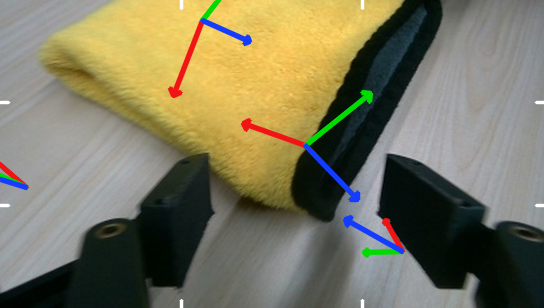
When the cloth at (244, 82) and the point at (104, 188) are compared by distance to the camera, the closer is the point at (104, 188).
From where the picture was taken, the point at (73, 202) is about 115 mm away.
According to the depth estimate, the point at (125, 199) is 118 mm from the camera.
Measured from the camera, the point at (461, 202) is 64 mm away.
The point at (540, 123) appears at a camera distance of 156 mm.
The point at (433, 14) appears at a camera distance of 164 mm.
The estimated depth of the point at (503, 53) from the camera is 182 mm.
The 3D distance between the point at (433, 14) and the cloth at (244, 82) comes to 122 mm.
